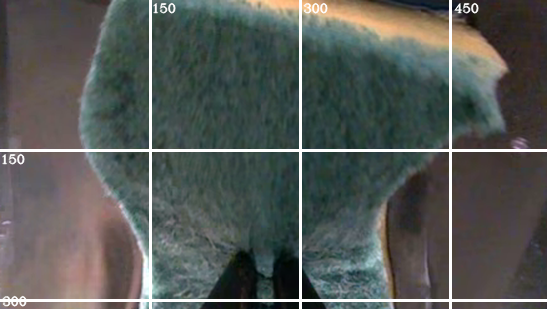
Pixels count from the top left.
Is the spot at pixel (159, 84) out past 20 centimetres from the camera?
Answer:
No.
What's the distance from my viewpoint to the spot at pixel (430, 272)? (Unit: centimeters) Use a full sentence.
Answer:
The distance from the camera to the spot at pixel (430, 272) is 11.4 centimetres.
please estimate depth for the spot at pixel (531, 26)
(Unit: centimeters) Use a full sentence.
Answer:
From the lens, the spot at pixel (531, 26) is about 8.9 centimetres away.
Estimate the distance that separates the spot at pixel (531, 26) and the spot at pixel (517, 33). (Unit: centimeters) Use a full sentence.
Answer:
Taking depth into account, the spot at pixel (531, 26) and the spot at pixel (517, 33) are 0.3 centimetres apart.
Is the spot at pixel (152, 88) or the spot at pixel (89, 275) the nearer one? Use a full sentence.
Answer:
Weighing the spot at pixel (152, 88) against the spot at pixel (89, 275) for camera distance, the nearer is the spot at pixel (152, 88).
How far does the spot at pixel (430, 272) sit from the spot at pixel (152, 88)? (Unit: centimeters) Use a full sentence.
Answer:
The spot at pixel (152, 88) and the spot at pixel (430, 272) sit about 8.8 centimetres from each other.
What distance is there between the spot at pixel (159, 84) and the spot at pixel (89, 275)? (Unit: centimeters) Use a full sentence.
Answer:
The vector from the spot at pixel (159, 84) to the spot at pixel (89, 275) has a length of 6.6 centimetres.
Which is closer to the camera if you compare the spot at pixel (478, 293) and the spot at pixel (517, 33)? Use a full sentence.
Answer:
Of the spot at pixel (478, 293) and the spot at pixel (517, 33), the shallower in depth is the spot at pixel (517, 33).
